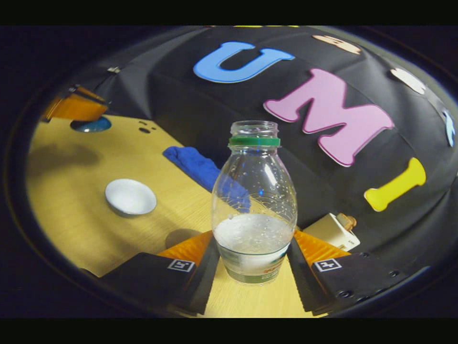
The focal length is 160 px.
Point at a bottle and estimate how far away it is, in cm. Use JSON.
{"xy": [253, 191], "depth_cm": 9.5}
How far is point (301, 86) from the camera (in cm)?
45.0
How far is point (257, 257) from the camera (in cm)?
10.4
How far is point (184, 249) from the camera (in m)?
0.104
